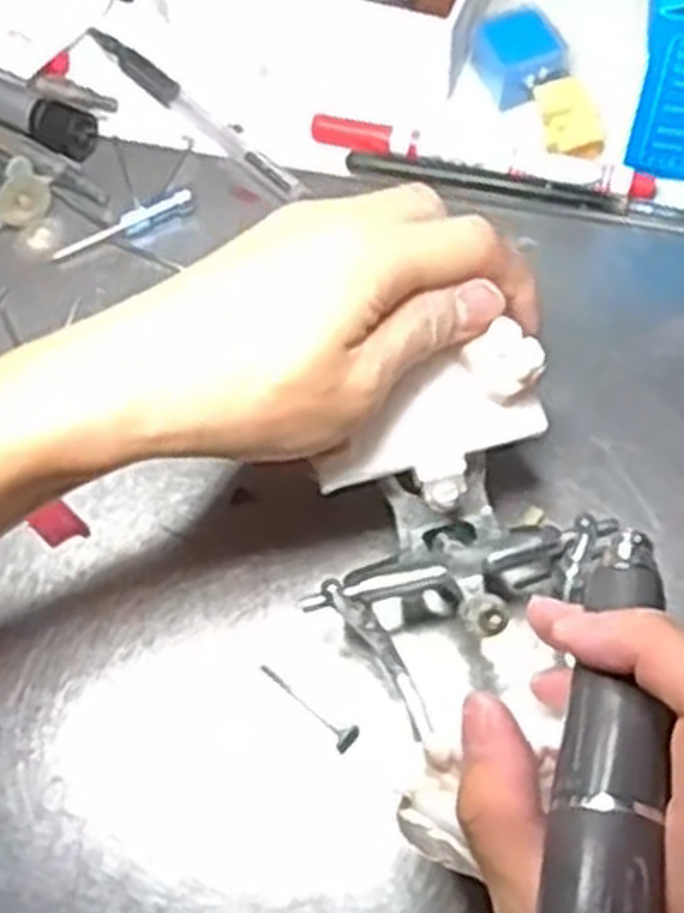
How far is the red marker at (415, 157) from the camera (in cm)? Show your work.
Edge pixels: (310, 131), (652, 196)
Physical span parallel to the image plane ≈ 13.8 cm
Span in pixels = sqrt((652 - 310)^2 + (196 - 131)^2) = 348 px
Focal length ≈ 1170 px
Distance from the camera = focal length * physical span / span in pixels = 1170 * 13.8 / 348 = 46.4 cm
